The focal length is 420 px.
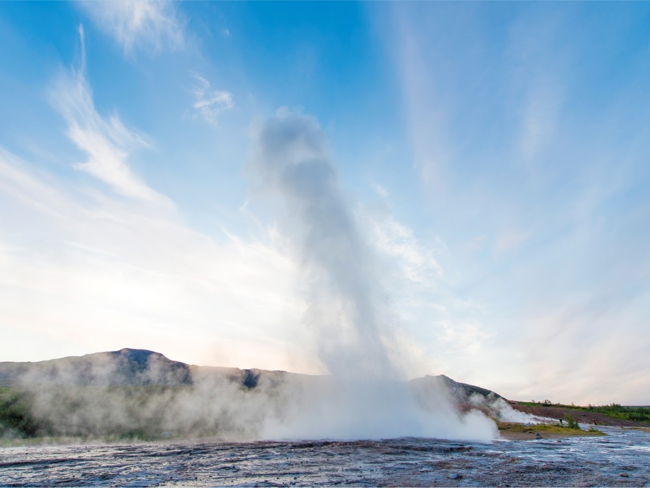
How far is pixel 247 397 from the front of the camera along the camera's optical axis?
1810 inches

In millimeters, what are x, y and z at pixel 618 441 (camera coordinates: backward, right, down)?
(-39328, 26360, 17962)

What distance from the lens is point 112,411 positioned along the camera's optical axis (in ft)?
138

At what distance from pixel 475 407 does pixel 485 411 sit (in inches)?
159

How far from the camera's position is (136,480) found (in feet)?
48.7

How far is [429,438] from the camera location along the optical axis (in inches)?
1296

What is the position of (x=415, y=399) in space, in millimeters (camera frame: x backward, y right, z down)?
(-41098, 8597, 15206)

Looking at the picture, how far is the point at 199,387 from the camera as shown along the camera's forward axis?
4985cm

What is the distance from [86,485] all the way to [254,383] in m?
44.4

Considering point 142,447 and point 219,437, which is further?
point 219,437

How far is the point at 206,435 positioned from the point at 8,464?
71.9 feet

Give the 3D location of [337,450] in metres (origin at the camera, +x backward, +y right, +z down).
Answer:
(-23.92, 0.64, 11.80)

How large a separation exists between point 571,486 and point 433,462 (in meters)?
6.66

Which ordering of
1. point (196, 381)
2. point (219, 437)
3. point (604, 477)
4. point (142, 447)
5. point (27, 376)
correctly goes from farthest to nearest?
1. point (27, 376)
2. point (196, 381)
3. point (219, 437)
4. point (142, 447)
5. point (604, 477)

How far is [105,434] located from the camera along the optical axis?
37240mm

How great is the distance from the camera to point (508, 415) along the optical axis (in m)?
78.9

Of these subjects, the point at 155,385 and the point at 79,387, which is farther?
the point at 155,385

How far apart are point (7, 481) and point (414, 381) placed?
34.5 meters

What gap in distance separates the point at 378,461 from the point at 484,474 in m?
4.91

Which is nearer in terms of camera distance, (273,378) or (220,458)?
(220,458)

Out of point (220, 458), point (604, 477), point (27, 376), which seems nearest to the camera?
point (604, 477)

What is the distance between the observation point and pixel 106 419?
40.4 metres

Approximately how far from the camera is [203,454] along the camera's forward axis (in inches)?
880
